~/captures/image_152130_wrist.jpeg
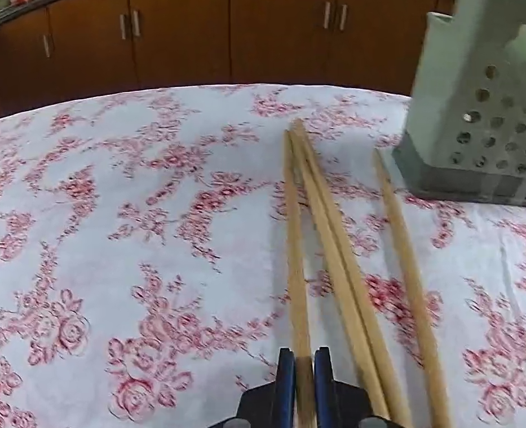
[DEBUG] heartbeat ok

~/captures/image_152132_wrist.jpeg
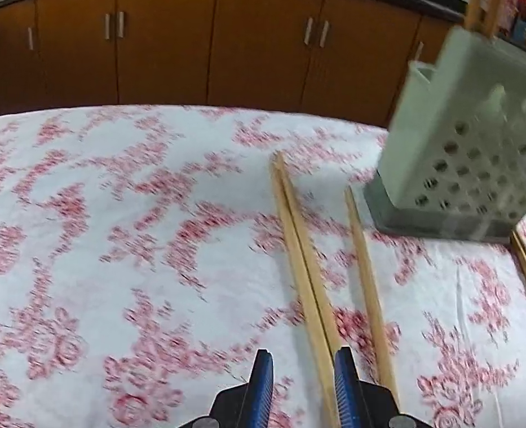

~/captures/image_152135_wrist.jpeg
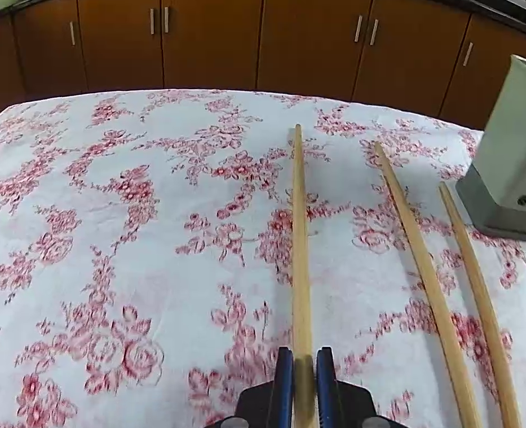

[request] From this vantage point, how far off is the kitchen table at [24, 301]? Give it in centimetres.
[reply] Around 13.1 centimetres
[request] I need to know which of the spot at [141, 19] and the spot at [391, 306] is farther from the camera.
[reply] The spot at [141, 19]
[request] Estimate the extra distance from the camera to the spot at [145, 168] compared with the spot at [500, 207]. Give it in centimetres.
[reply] Around 4.0 centimetres
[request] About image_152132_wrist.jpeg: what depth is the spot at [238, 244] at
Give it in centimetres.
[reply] Around 19.3 centimetres
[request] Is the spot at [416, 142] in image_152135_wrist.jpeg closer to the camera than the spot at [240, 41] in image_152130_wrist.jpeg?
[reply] Yes
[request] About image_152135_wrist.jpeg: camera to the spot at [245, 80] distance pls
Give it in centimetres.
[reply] Around 125.2 centimetres
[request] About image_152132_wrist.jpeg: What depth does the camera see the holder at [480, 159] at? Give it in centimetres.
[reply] Around 17.5 centimetres
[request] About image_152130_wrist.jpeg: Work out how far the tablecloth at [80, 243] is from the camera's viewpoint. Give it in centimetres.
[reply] Around 16.4 centimetres
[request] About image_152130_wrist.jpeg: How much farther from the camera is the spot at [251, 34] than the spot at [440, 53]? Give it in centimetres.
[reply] Around 98.9 centimetres
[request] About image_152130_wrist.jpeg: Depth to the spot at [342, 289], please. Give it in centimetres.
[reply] Around 13.9 centimetres
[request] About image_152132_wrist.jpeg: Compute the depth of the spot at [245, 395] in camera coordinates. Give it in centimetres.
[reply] Around 8.6 centimetres
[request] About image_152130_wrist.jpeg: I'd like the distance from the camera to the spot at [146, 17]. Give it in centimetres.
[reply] Around 107.7 centimetres
